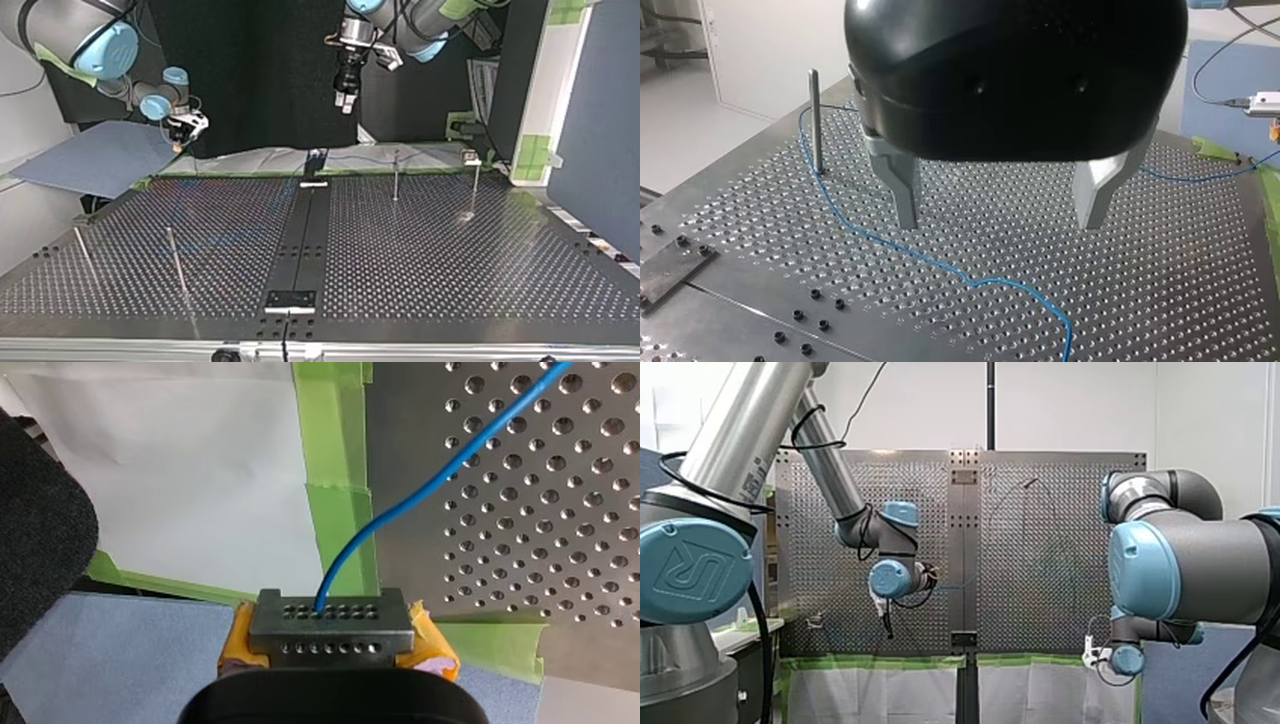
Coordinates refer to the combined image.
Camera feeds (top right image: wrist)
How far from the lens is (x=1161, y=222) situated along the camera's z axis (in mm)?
708

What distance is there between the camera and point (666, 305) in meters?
0.462

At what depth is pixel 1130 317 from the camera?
548mm

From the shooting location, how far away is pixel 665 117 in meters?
1.884

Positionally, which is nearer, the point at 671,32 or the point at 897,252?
the point at 897,252

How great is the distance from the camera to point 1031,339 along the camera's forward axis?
1.643 ft

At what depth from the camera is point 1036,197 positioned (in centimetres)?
70.9

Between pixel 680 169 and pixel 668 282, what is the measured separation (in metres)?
1.383

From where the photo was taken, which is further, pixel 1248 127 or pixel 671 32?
pixel 671 32

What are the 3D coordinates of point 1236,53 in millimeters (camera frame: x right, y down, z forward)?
(634, -331, 1073)

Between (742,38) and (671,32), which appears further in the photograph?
(671,32)

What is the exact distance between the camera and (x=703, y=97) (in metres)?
2.043

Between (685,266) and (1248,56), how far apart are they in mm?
1187

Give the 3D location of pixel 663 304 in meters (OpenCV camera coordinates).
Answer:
(-0.305, 0.110, 0.463)

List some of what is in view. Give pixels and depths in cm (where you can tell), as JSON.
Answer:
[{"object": "perforated metal table", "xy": [1168, 287], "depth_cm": 59.9}, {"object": "slim upright metal post", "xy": [815, 120], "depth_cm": 61.5}, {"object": "thin blue cable", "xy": [867, 234]}]

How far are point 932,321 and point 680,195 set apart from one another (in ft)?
1.206

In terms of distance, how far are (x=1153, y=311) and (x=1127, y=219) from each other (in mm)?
175

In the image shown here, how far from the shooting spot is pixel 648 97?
197.6cm
